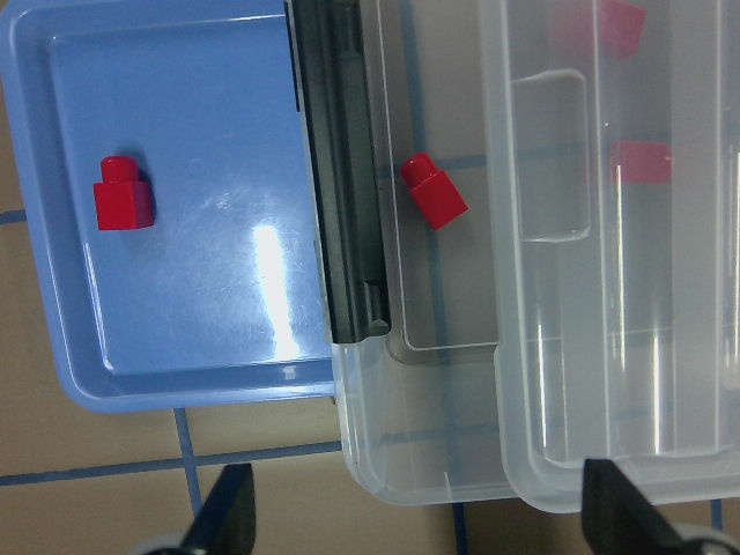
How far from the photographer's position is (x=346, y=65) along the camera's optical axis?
0.269 m

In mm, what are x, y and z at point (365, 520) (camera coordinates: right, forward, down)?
(-9, 499, 228)

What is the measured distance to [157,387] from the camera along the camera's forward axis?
1.511 ft

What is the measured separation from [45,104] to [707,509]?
67.6 centimetres

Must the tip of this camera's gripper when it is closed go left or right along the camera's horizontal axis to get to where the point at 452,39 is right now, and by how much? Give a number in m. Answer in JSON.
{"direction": "right", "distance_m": 0.049}

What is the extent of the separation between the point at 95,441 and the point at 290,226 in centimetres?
26.7

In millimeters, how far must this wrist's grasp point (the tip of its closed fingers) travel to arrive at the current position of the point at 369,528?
384

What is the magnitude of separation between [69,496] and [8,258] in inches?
8.89

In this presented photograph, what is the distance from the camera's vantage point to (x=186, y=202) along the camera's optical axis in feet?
1.463

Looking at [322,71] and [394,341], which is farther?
[394,341]

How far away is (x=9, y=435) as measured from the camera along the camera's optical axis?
19.01 inches

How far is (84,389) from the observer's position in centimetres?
45.1

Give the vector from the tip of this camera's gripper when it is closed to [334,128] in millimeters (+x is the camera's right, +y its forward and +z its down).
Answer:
(-32, 111, -133)

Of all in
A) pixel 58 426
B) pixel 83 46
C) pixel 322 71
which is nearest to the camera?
pixel 322 71

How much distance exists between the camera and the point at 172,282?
458 mm

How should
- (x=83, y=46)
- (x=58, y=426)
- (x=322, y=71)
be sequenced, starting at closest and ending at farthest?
1. (x=322, y=71)
2. (x=83, y=46)
3. (x=58, y=426)

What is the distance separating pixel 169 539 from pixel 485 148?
45.5 cm

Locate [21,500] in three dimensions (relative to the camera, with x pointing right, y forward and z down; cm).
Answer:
(-33.0, 49.6, 20.9)

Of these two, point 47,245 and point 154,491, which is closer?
point 47,245

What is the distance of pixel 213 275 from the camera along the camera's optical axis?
45.7 centimetres

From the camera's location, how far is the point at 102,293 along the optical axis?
0.459m

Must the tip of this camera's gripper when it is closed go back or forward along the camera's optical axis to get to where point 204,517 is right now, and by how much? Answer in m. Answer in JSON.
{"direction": "back", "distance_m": 0.043}

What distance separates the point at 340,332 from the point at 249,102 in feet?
0.780

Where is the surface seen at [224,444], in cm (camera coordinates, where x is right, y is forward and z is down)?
(-13.6, 48.4, 15.2)

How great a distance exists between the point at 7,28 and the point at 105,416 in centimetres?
32.4

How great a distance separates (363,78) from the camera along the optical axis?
0.272m

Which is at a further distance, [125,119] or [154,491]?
[154,491]
